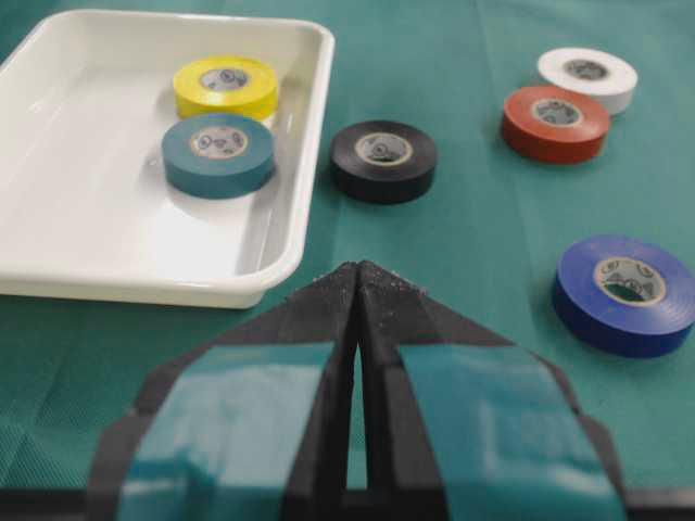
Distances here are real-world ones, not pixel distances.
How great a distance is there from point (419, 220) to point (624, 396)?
14.9 cm

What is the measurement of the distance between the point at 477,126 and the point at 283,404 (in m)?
0.434

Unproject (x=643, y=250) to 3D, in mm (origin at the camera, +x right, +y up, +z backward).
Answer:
(162, 3, -361)

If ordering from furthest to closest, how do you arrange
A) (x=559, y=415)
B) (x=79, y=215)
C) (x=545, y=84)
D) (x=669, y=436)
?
(x=545, y=84)
(x=79, y=215)
(x=669, y=436)
(x=559, y=415)

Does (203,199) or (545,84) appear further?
(545,84)

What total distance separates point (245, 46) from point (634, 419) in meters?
0.367

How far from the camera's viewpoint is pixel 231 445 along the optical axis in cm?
7.0

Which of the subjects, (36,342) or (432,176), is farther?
(432,176)

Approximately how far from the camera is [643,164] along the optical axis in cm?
45.5

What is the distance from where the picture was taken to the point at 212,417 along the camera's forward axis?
7.5 cm

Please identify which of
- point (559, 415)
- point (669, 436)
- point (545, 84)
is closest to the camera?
point (559, 415)

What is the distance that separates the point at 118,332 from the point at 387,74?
12.04 inches

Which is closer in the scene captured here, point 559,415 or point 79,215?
point 559,415

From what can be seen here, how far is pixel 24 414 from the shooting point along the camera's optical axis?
0.298m

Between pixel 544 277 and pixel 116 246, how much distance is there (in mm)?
233

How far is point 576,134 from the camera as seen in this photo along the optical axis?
1.460ft

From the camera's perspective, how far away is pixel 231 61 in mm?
489

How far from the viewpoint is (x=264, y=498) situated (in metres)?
0.065

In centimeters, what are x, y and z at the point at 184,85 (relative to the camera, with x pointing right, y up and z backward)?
(-10.0, 11.4, -45.9)

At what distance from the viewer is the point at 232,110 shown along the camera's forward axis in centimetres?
44.7

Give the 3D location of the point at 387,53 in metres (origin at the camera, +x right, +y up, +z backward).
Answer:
(0.042, 0.165, -0.561)

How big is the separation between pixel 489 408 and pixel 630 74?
506 mm

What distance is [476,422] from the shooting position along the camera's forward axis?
73 mm
